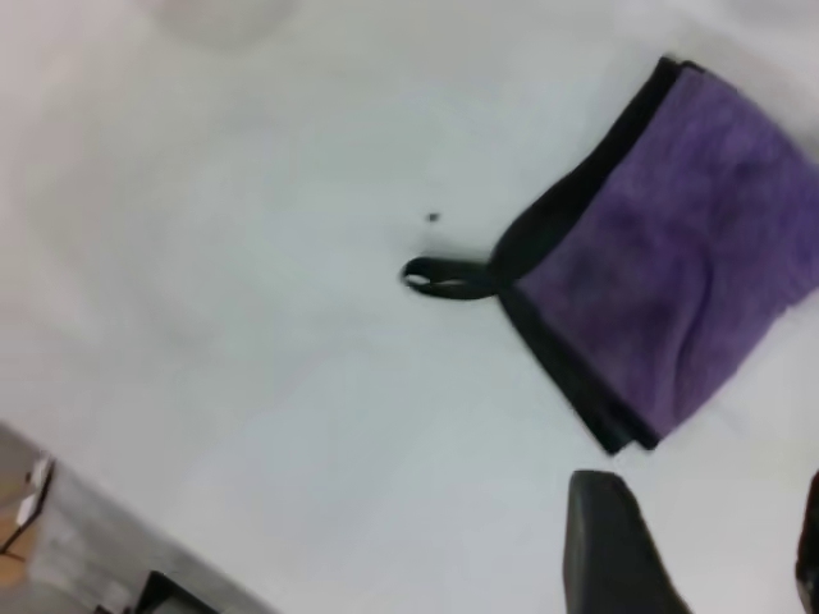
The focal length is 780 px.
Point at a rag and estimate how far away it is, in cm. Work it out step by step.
Pixel: (677, 280)
Edges: (535, 355), (766, 118)
Size in pixels = √((766 − 535)² + (355 − 118)²) = 331 px
Physical size ≈ 11.9 cm
Distance = focal length × physical size / size in pixels = 780 × 11.9 / 331 = 28.0 cm
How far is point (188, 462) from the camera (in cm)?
42.0
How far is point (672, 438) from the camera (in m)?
0.331
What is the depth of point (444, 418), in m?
0.361
